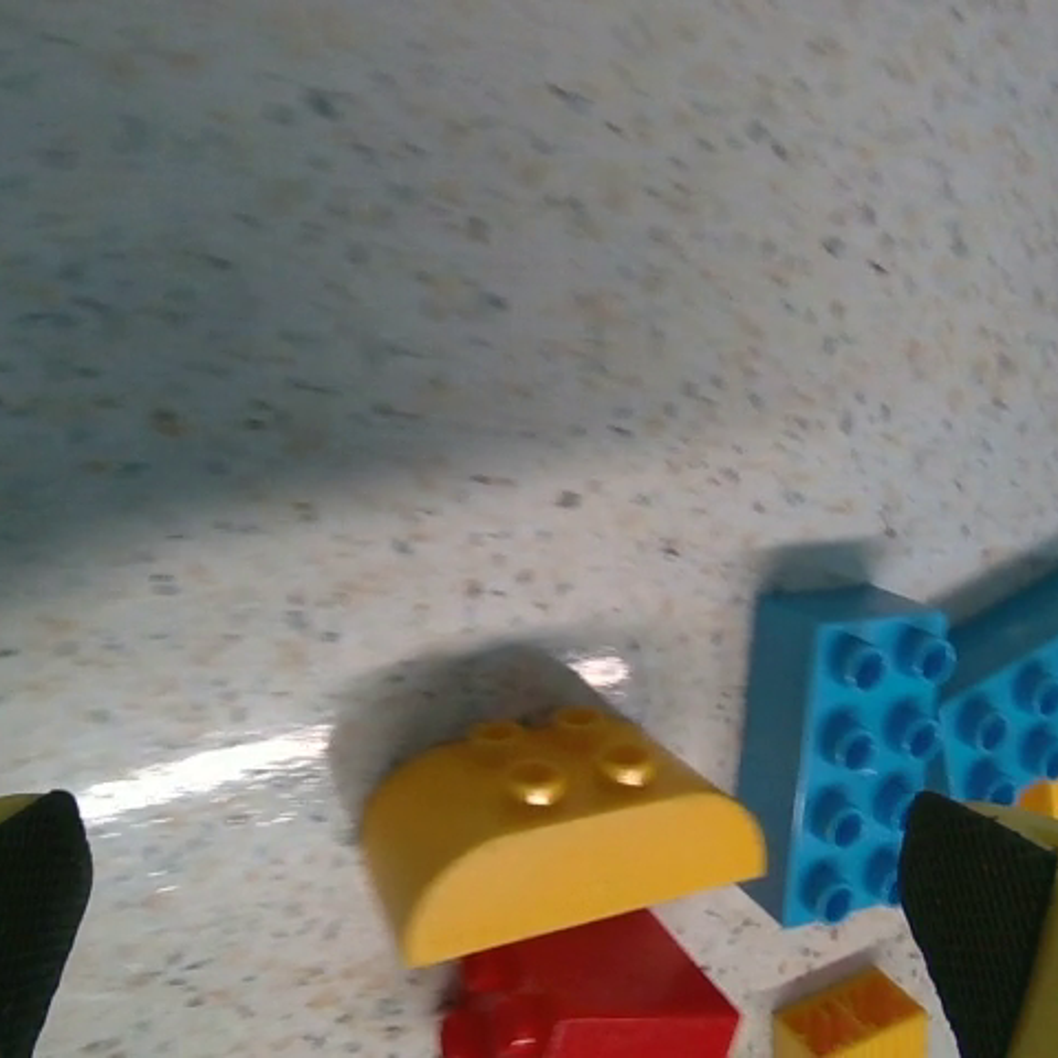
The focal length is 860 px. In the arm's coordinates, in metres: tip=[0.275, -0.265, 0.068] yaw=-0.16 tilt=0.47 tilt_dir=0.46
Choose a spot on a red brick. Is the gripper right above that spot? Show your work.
Red brick: at (591, 1012)
Going straight down, the gripper lands at: (365, 666)
Offset right in the image: about 0.029 m
Offset up in the image: about -0.055 m
Image right, in the arm's axes = (cos(yaw), sin(yaw)) = (cos(-0.16), sin(-0.16)) = (0.987, -0.159)
Image up, in the arm's axes = (-sin(yaw), cos(yaw)) = (0.159, 0.987)
Move = offset right * image right + offset up * image up = 0.029 * (0.987, -0.159) + (-0.055) * (0.159, 0.987) = (0.020, -0.059) m
New position = tip + move = (0.275, -0.265) + (0.020, -0.059) = (0.295, -0.324) m
Distance to move = sqrt(0.020^2 + (-0.059)^2) = 0.062 m
Lined up (within 0.02 m)? 0.062 >= 0.02, so no
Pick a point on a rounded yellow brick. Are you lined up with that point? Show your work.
Rounded yellow brick: at (560, 823)
Going straight down, the gripper lands at: (365, 666)
Offset right in the image: about 0.021 m
Offset up in the image: about -0.017 m
Image right, in the arm's axes = (cos(yaw), sin(yaw)) = (cos(-0.16), sin(-0.16)) = (0.987, -0.159)
Image up, in the arm's axes = (-sin(yaw), cos(yaw)) = (0.159, 0.987)
Move = offset right * image right + offset up * image up = 0.021 * (0.987, -0.159) + (-0.017) * (0.159, 0.987) = (0.018, -0.020) m
New position = tip + move = (0.275, -0.265) + (0.018, -0.020) = (0.293, -0.285) m
Distance to move = sqrt(0.018^2 + (-0.020)^2) = 0.027 m
Lined up (within 0.02 m)? 0.027 >= 0.02, so no
